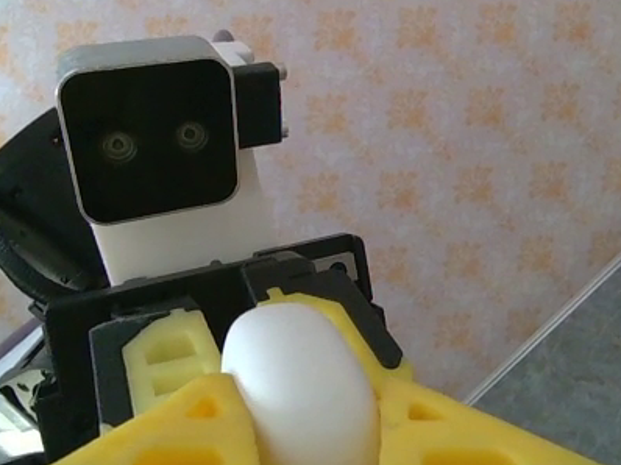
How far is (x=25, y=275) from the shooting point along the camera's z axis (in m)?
0.264

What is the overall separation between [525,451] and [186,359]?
0.268 feet

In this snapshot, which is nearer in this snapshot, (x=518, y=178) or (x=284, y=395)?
(x=284, y=395)

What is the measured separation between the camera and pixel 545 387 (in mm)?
637

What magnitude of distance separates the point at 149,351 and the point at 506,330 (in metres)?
0.715

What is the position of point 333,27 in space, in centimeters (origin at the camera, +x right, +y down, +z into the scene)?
(2.5, -23.1, 66.9)

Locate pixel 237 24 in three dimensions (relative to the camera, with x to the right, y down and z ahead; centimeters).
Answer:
(-8.0, -23.0, 66.0)

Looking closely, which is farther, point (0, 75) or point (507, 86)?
point (507, 86)

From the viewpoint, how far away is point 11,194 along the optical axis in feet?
0.862

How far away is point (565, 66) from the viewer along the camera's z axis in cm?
70.4

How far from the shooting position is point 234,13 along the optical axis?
65.7 cm

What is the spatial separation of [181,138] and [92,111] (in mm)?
22

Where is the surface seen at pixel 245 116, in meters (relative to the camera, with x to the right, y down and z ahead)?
(-0.018, -0.032, 0.167)

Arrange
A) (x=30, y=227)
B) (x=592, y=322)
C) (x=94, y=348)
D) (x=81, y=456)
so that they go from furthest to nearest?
(x=592, y=322) → (x=30, y=227) → (x=94, y=348) → (x=81, y=456)

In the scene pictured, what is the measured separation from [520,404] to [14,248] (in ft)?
1.780

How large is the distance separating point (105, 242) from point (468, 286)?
2.142ft

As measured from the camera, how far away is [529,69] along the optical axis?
701 mm

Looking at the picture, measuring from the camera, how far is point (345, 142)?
705 millimetres

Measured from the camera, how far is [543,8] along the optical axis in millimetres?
684

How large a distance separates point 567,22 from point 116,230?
68.0 cm

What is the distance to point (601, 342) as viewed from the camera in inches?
24.38

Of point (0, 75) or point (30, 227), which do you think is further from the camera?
point (0, 75)

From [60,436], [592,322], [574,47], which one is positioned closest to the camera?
[60,436]
